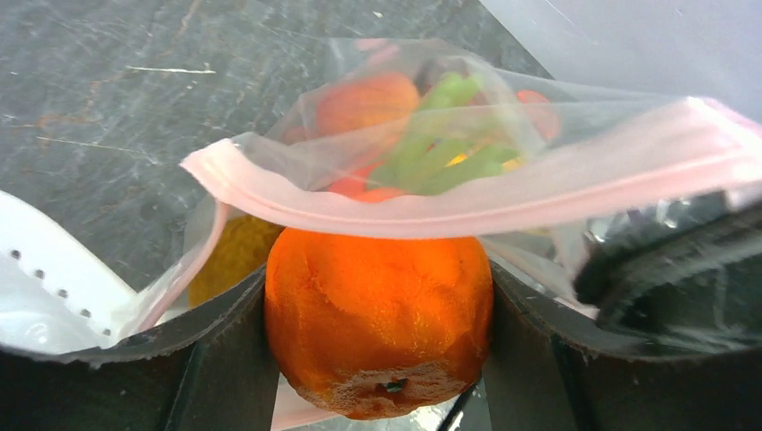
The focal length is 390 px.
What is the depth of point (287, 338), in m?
0.100
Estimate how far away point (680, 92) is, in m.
0.483
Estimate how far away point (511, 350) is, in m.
0.097
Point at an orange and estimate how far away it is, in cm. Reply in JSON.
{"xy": [379, 303], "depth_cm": 9.4}
